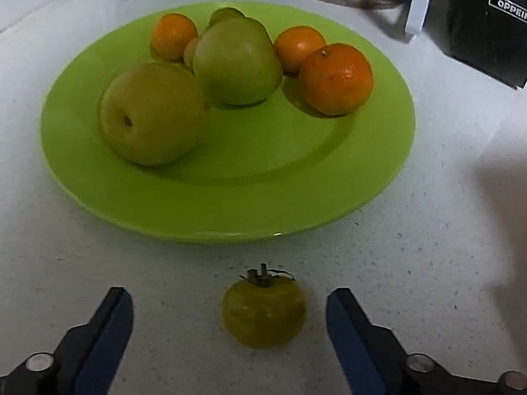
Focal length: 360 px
Input: Compared with 1 cm, is the small green fruit at (264,313) wider? Format: JSON
Output: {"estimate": true}
Input: Which way, left or right, should the small green fruit at (264,313) be dragged across the image to reach the green plate at (349,185)? Format: JSON
Output: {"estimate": "right"}
Input: In image coordinates, must the small green fruit at (264,313) move up or down to reach the green plate at (349,185)? Format: JSON
Output: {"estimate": "up"}
